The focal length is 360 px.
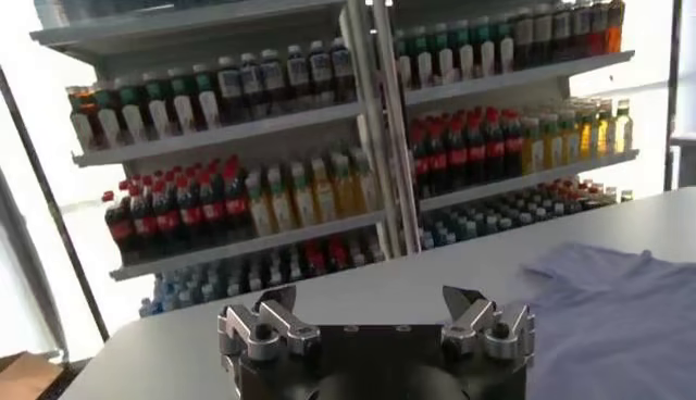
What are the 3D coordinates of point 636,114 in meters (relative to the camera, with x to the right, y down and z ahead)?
(1.675, -0.527, 2.060)

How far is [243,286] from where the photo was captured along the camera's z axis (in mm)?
1230

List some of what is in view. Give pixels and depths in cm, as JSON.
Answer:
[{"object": "shirt", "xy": [620, 304], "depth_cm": 44.8}]

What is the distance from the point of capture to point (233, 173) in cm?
115.0

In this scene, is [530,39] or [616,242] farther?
[530,39]

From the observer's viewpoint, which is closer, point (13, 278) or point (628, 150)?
point (628, 150)

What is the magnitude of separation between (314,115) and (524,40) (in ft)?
2.50

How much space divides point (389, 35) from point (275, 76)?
1.195 ft

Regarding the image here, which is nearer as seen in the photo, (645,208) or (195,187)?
(645,208)

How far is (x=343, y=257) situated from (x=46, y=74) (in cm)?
145.9

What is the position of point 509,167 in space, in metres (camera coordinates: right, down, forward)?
(0.578, -0.135, 1.279)

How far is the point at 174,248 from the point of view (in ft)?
3.74

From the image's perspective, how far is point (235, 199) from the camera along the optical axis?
3.705ft

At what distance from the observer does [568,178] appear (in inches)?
57.22

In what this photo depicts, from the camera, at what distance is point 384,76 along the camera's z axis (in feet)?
3.28

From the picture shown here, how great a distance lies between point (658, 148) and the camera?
214.6 cm

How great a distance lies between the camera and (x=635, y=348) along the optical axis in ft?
1.23

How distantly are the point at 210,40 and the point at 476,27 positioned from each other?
932mm
